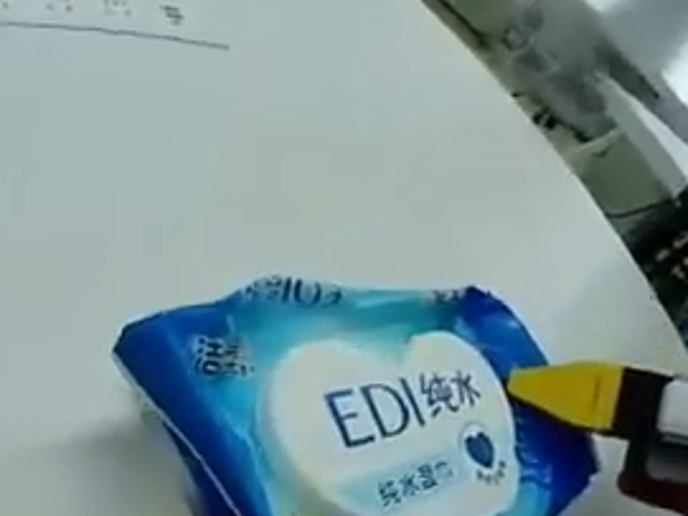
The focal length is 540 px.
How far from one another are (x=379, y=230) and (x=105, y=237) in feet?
0.51

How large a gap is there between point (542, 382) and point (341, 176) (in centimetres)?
17.2

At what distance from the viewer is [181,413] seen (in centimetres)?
11.8

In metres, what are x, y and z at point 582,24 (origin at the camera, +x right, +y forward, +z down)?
(1.362, 2.561, -1.279)

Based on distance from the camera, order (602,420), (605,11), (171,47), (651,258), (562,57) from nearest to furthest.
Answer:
(602,420) → (171,47) → (651,258) → (562,57) → (605,11)

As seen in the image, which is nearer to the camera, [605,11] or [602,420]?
[602,420]

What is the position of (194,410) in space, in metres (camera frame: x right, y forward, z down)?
(-0.034, 0.117, 0.036)

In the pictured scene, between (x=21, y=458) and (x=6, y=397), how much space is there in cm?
2.1

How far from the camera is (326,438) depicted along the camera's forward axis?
0.13 metres

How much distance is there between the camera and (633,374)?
18.1 cm

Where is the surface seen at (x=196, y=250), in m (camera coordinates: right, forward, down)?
(-0.063, 0.223, -0.003)

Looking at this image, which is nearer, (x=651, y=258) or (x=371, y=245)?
(x=371, y=245)

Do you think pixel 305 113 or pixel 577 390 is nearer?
pixel 577 390

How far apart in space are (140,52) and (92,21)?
0.139ft

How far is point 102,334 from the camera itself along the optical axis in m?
0.17

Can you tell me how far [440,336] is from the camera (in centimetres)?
19.1

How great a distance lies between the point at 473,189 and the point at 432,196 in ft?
0.20

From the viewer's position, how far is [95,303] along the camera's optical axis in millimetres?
180

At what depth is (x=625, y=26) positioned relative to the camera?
3437mm

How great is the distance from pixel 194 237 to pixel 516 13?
3.90 metres

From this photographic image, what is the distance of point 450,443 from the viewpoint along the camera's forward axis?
0.517 ft

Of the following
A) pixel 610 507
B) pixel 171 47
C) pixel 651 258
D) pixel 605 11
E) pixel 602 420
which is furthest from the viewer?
pixel 605 11

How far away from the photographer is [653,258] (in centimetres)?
78.2
